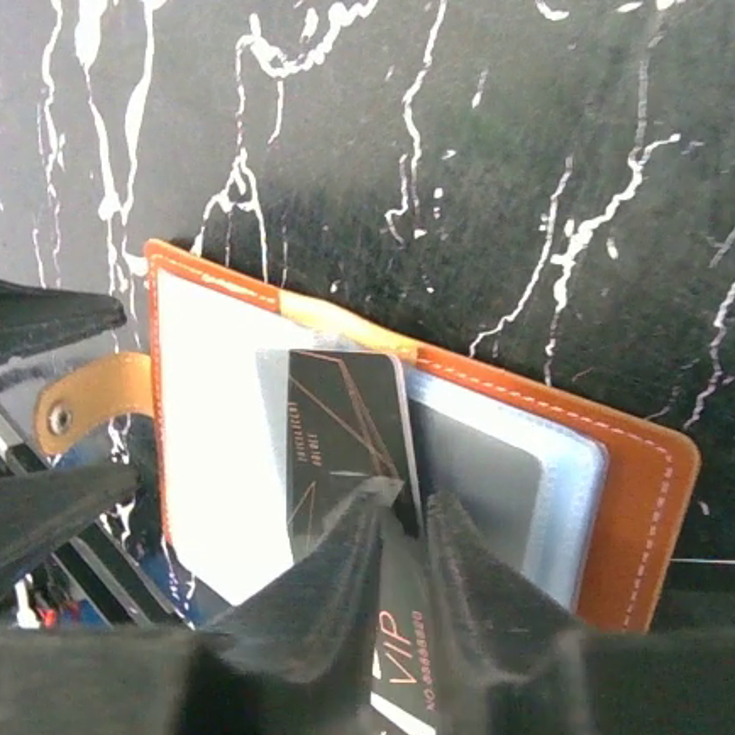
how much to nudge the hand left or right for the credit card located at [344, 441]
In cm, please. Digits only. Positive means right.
-1.3
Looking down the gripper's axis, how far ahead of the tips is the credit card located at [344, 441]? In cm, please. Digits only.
2.0
